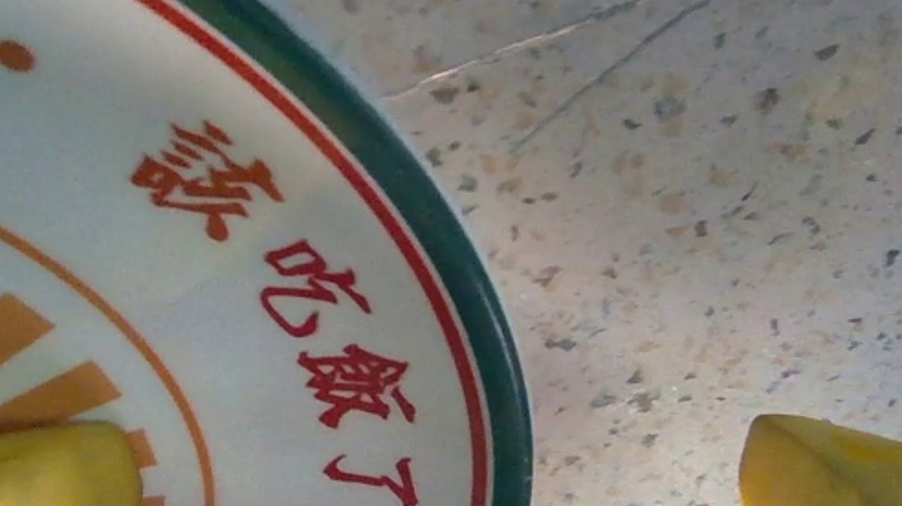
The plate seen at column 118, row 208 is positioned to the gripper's left.
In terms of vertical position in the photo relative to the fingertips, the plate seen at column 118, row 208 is further up.
